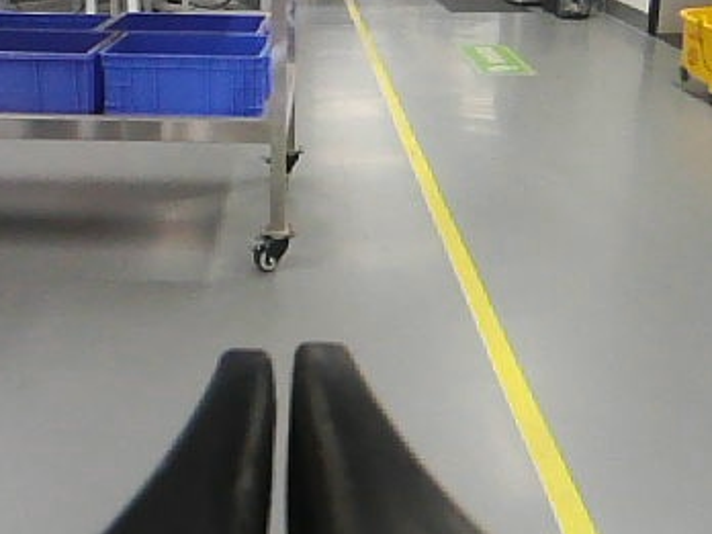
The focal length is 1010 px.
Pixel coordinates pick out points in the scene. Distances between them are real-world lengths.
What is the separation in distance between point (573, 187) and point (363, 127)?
88.7cm

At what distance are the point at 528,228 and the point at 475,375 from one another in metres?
0.877

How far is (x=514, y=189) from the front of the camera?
3.189 metres

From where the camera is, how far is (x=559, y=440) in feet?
6.261

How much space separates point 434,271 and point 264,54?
27.28 inches

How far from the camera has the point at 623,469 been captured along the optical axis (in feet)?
6.014

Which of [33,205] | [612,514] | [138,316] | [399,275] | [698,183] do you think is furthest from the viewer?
[698,183]

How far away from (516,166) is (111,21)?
1416 mm

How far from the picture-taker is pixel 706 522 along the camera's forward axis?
1.714 meters

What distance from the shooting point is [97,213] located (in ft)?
9.414

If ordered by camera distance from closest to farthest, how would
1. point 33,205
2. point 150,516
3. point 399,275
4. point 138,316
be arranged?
point 150,516, point 138,316, point 399,275, point 33,205

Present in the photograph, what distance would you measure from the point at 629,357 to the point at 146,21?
1.564 metres

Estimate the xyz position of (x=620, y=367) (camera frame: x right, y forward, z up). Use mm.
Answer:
(544, 2166, -202)

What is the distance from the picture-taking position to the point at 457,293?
2.472 meters

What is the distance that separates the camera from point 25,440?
182.9cm

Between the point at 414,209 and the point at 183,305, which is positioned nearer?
the point at 183,305

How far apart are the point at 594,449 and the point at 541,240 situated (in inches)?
39.40

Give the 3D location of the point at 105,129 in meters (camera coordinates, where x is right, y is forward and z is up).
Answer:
(-0.598, 2.380, 0.327)

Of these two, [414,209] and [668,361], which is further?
[414,209]

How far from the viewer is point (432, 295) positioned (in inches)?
96.61

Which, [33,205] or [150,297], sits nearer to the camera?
[150,297]

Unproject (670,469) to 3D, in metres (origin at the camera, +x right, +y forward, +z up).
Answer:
(0.538, 1.839, -0.343)

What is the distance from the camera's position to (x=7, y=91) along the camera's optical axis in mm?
2376
